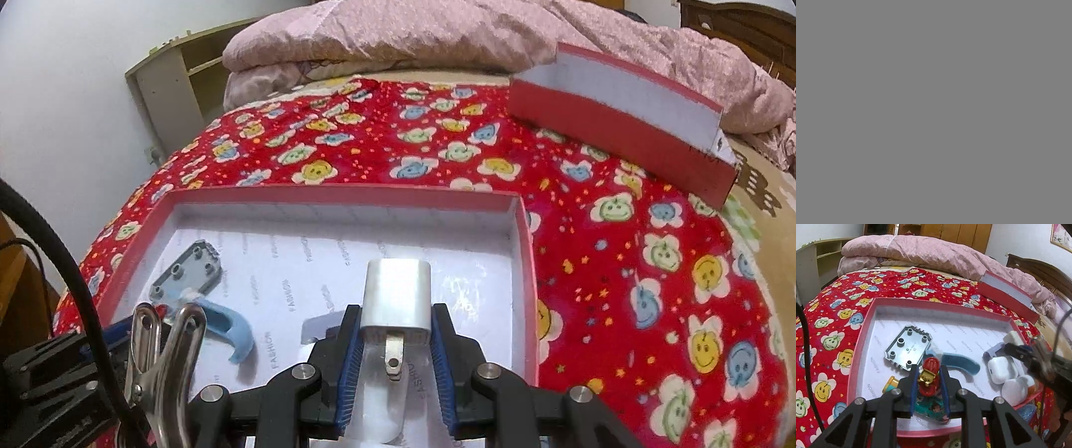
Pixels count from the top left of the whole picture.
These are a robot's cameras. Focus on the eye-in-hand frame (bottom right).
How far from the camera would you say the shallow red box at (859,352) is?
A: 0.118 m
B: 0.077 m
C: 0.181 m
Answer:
A
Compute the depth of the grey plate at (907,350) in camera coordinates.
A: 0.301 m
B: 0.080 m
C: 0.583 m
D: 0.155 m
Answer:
D
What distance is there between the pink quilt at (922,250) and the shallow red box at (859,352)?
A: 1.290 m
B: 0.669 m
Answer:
B
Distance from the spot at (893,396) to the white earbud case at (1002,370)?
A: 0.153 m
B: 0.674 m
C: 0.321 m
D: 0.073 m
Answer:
A
